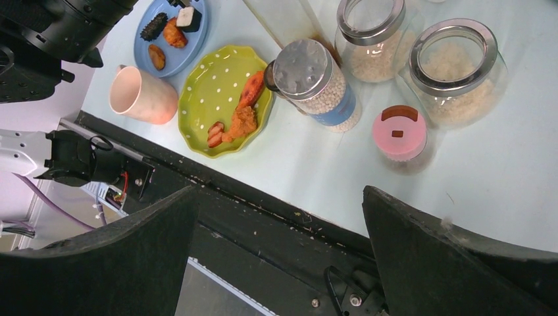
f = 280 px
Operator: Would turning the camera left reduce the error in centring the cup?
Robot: yes
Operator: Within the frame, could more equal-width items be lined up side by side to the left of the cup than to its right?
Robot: no
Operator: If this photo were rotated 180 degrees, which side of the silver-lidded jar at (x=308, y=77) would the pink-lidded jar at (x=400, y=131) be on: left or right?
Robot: left
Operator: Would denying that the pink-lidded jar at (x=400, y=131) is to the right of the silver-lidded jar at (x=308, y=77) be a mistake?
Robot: yes
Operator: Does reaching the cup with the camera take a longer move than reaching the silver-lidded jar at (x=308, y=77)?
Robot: yes
